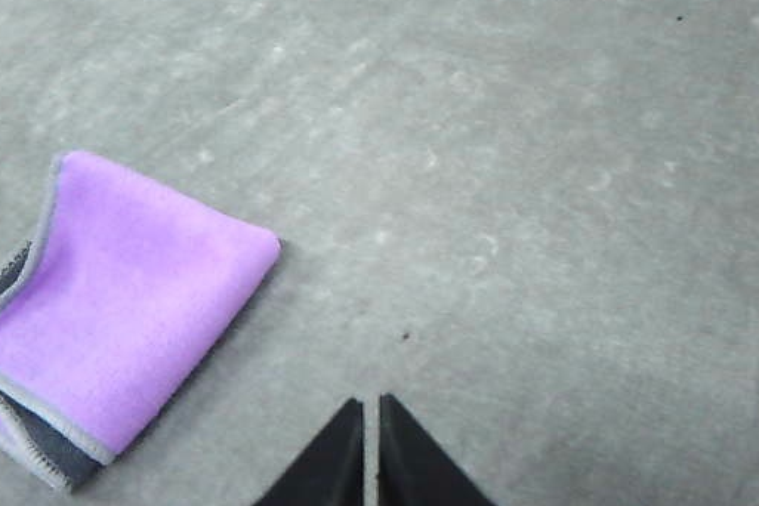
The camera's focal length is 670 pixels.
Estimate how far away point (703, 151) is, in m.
0.308
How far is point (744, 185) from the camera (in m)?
0.292
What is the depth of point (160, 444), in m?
0.274
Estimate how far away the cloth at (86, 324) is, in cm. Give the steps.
Actual size ~ 13.2 cm
Endpoints: (0, 447), (179, 193)
Size in pixels = sqrt((179 - 0)**2 + (447 - 193)**2) = 311 px
Distance = focal length * actual size / size in pixels = 670 * 13.2 / 311 = 28.4 cm
